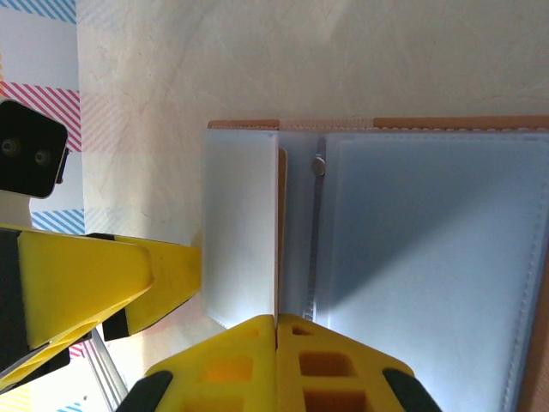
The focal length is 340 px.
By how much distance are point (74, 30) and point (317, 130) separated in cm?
48.7

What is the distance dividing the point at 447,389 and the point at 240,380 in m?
0.056

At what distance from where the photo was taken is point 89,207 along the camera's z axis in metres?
0.421

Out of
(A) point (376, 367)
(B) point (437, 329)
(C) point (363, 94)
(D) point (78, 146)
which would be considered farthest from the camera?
(D) point (78, 146)

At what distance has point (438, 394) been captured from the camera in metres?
0.089

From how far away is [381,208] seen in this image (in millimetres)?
100

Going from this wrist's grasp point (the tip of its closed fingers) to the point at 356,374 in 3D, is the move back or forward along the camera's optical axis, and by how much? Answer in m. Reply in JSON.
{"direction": "back", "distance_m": 0.031}

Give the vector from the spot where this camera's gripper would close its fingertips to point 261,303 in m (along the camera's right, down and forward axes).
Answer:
(-0.006, 0.006, 0.051)

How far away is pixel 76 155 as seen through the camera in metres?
0.488

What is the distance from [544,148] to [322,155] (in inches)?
2.44

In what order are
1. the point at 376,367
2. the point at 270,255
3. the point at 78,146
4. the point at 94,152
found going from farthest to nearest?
the point at 78,146
the point at 94,152
the point at 270,255
the point at 376,367

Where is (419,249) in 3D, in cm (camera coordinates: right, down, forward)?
(4.0, 1.1, 9.1)

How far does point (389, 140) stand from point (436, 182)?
0.062 feet

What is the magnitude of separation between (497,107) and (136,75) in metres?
0.253

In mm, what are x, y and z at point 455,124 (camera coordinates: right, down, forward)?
(48, -21, 86)

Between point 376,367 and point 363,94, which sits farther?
point 363,94

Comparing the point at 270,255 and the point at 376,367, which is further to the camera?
the point at 270,255

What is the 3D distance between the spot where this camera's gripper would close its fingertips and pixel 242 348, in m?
0.023

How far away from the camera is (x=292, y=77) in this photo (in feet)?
0.432

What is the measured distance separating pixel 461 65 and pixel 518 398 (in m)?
0.081

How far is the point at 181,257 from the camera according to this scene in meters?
0.188

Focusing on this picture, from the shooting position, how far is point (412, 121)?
9.6 cm

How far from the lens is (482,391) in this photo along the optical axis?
0.263 ft

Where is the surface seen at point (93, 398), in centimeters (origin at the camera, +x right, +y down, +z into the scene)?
(-26.6, 28.8, 50.1)

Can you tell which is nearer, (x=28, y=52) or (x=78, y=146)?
(x=28, y=52)

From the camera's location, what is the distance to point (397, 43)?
98 mm

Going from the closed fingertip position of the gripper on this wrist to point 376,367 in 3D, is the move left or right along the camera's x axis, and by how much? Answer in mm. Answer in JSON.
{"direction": "right", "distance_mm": 18}
